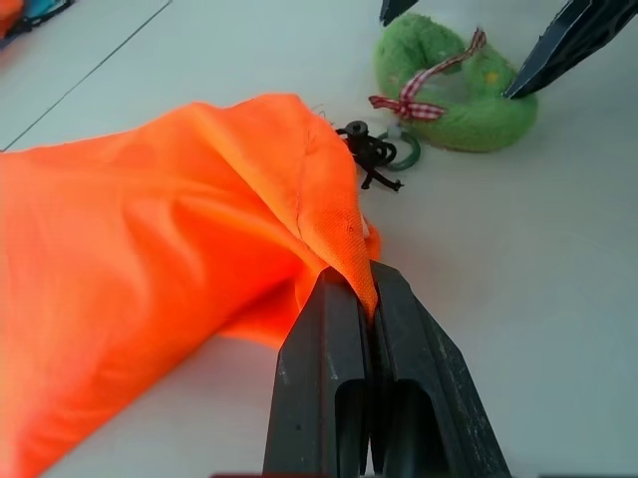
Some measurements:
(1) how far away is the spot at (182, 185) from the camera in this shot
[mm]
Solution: 137 mm
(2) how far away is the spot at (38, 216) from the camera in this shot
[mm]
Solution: 159 mm
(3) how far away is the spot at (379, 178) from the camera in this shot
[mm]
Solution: 169 mm
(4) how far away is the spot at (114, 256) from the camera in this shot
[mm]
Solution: 143 mm
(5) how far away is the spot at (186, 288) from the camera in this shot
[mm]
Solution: 135 mm
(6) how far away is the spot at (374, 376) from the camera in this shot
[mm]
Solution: 68 mm
